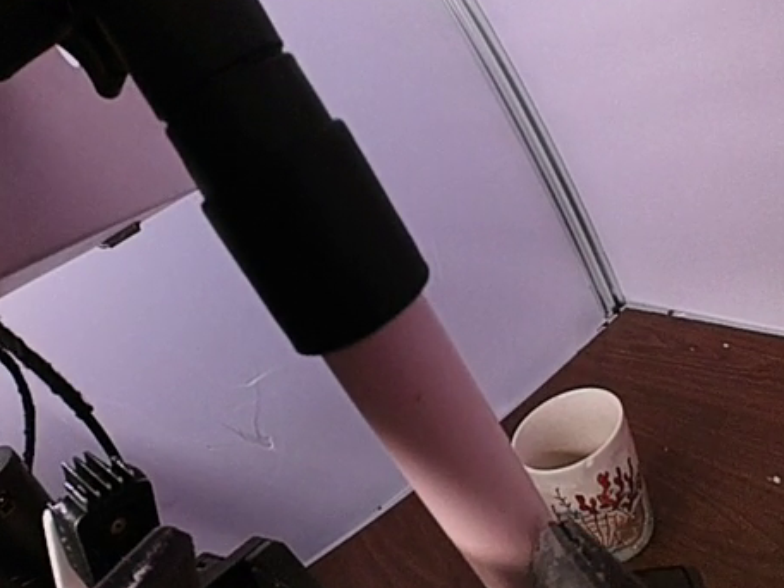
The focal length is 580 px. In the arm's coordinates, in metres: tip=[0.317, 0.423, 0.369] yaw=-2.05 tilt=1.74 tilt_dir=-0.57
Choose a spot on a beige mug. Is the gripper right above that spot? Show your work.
Beige mug: pixel (575, 442)
Where the gripper would land: below the picture
Offset right in the picture: about 0.063 m
Offset up in the picture: about 0.326 m
Picture right, in the arm's axes = (cos(yaw), sin(yaw)) = (cos(-2.05), sin(-2.05)) = (-0.461, -0.887)
Picture up, in the arm's axes = (-sin(yaw), cos(yaw)) = (0.887, -0.461)
Move = offset right * picture right + offset up * picture up = 0.063 * (-0.461, -0.887) + 0.326 * (0.887, -0.461) = (0.260, -0.206) m
New position = tip + move = (0.317, 0.423) + (0.260, -0.206) = (0.577, 0.217) m
Length of the move = sqrt(0.260^2 + (-0.206)^2) = 0.332 m
Lined up (within 0.02 m)? 0.332 >= 0.02, so no
